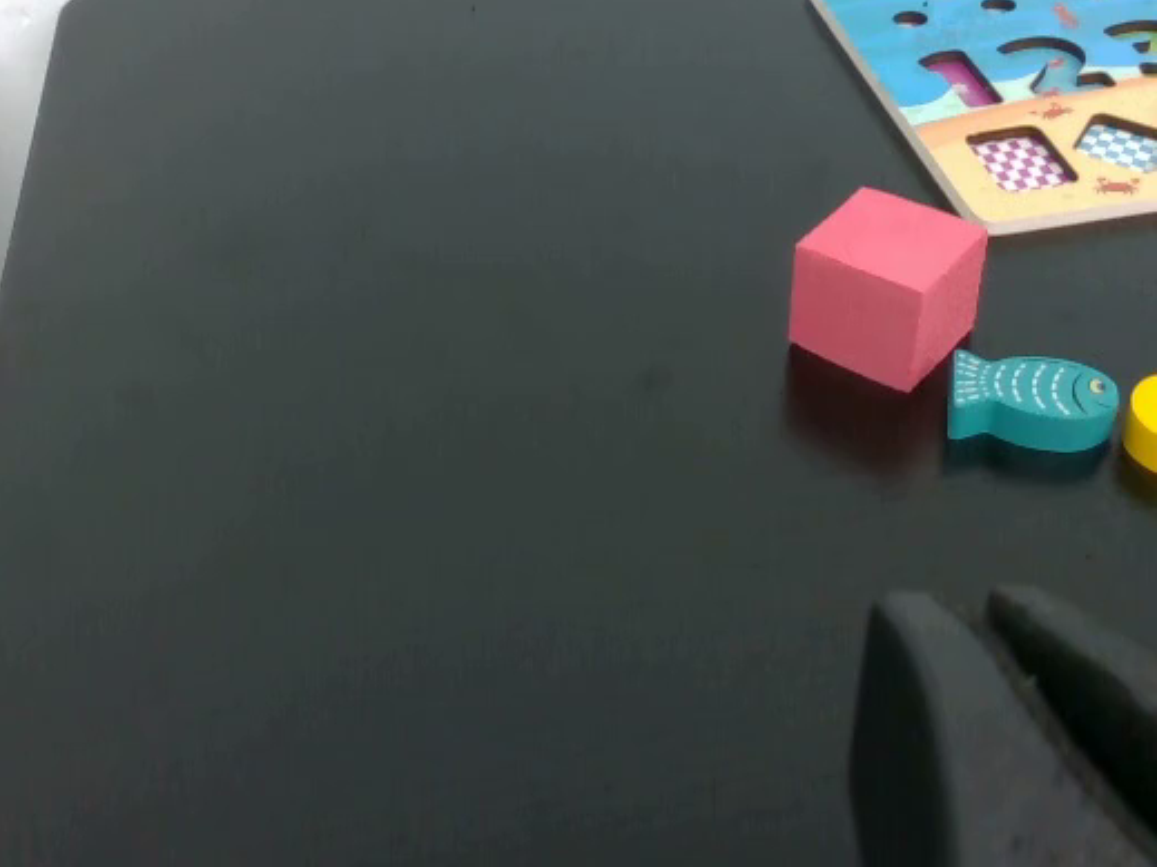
To grasp the pink cube, the gripper must open about 2 inches.
Weighing the blue-and-sand board against the pink cube for camera distance, the nearer is the pink cube.
In this photo, of the black table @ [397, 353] and the teal fish, the more distant one is the black table.
Going straight from the black table to the pink cube @ [881, 286] covers 5 inches.
